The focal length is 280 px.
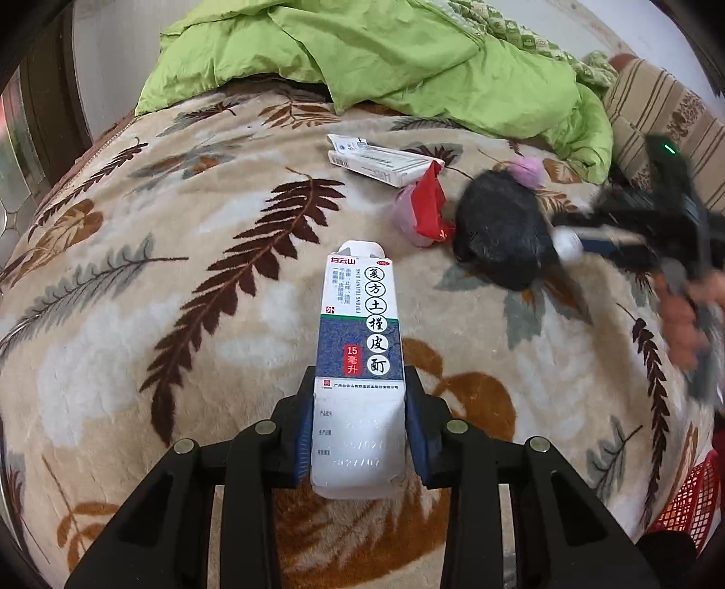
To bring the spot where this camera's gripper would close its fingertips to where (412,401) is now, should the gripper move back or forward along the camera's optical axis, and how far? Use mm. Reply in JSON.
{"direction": "back", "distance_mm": 36}

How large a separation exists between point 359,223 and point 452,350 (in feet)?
0.384

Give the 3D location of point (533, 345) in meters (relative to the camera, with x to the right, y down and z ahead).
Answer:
(0.119, 0.031, 0.167)

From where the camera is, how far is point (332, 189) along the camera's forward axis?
9.00 inches

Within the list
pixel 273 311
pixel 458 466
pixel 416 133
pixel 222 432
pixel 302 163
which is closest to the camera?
pixel 458 466

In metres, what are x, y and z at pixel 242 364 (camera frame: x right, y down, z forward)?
(-0.062, 0.032, 0.133)

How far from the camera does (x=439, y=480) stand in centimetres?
6.3

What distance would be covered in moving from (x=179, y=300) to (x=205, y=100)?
450 millimetres

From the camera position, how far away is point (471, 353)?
0.515ft

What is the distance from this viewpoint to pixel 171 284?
15.2 centimetres

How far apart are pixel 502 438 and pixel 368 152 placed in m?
0.259

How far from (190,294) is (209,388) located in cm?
6.4

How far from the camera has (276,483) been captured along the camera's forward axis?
0.204 ft

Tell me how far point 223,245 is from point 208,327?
0.066 metres

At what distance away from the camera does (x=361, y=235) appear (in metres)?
0.202

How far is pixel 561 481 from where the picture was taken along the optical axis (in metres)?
0.048

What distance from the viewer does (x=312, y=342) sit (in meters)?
0.147

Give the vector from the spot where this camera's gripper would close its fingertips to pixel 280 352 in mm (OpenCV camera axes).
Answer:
(-42, -8, 11)

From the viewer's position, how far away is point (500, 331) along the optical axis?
0.170 meters

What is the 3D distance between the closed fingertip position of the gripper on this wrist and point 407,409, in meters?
0.036

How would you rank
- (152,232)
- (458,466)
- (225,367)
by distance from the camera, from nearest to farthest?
(458,466) < (225,367) < (152,232)

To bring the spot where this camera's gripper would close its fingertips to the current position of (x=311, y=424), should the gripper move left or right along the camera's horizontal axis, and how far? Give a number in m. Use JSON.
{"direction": "left", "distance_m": 0.018}

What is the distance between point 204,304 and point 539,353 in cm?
22.2

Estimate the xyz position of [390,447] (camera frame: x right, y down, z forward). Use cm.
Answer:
(1.1, 5.4, 9.3)

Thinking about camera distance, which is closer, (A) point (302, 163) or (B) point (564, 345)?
(B) point (564, 345)

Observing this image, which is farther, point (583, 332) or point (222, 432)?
point (583, 332)

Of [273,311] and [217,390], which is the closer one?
[217,390]
